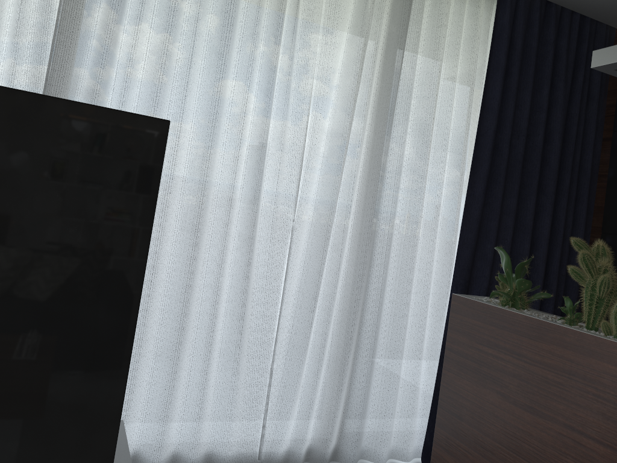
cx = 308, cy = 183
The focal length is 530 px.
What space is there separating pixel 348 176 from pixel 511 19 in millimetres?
1273

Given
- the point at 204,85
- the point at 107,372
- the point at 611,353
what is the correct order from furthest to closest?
1. the point at 204,85
2. the point at 611,353
3. the point at 107,372

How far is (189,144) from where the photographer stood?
2.31 meters

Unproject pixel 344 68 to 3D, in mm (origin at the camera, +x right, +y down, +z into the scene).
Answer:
(174, -562, 2588)

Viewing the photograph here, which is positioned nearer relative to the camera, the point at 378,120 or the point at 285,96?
the point at 285,96

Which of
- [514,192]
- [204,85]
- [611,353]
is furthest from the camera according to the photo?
[514,192]

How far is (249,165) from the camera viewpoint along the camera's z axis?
2390 mm

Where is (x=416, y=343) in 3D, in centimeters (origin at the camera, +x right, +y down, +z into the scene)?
(55, 82, 273)

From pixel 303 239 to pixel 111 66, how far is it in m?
1.12

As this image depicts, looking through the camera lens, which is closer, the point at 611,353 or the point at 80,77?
the point at 611,353

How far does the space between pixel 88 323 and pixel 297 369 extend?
1.70 metres

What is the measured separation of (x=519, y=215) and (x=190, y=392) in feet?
6.40

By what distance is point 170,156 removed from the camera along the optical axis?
7.32 feet

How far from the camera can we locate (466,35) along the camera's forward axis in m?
2.87

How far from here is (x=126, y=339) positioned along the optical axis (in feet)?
2.97

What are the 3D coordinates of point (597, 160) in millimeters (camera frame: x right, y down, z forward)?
(1733, -143, 3192)

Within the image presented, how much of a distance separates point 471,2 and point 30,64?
7.17 ft

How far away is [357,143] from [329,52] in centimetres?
45

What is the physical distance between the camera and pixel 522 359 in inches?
62.7

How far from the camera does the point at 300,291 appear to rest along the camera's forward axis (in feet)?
8.20

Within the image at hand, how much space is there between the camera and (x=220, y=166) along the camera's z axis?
7.75ft

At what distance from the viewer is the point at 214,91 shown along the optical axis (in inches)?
89.6

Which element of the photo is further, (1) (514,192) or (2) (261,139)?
(1) (514,192)
